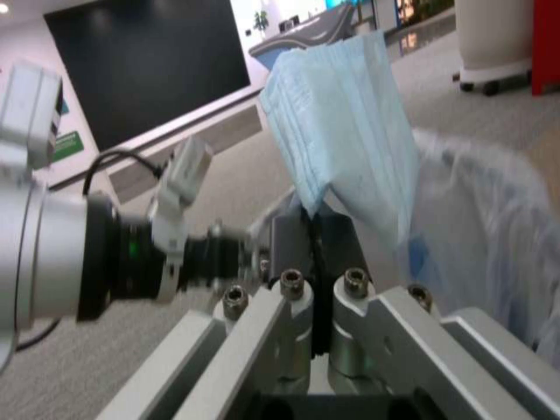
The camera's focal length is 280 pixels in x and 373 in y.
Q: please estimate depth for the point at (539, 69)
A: around 1.07 meters
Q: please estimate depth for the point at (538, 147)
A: around 0.76 meters
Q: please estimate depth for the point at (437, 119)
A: around 1.15 meters
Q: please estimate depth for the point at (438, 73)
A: around 1.66 meters
